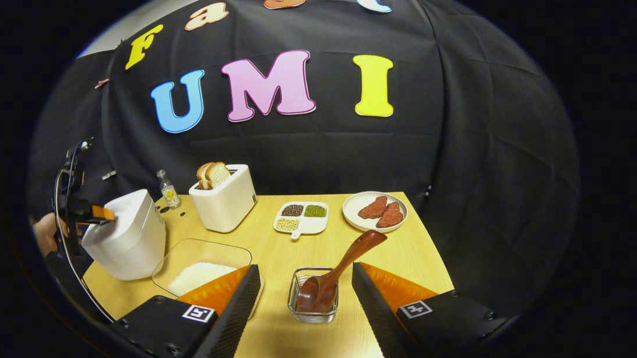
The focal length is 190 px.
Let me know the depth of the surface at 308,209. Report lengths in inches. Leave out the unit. 23.1
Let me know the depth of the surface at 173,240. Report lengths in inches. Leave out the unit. 17.5
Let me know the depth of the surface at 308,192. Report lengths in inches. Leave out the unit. 32.5
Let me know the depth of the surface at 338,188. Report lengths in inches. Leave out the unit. 32.4
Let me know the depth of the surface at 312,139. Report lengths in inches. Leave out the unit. 28.6
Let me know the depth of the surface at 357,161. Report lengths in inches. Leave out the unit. 30.4
